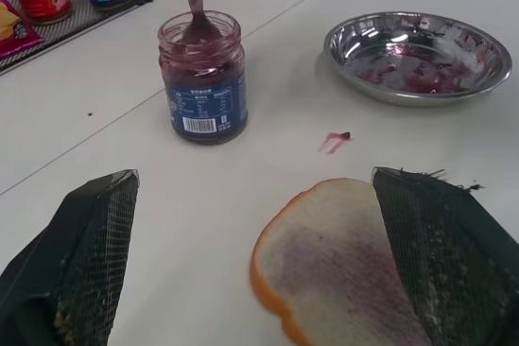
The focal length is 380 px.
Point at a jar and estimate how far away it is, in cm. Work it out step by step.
Pixel: (203, 73)
Opposite edges: (163, 79), (243, 76)
Size in the image = √((243 − 163)² + (79 − 76)²) = 80 px
Physical size ≈ 5.3 cm
Depth = focal length × physical size ÷ size in the image = 380 × 5.3 ÷ 80 = 25.2 cm
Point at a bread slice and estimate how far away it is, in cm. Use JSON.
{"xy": [325, 274], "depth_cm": 18.0}
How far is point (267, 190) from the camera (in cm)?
23.8
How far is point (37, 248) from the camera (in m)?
0.064
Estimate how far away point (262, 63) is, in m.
0.351
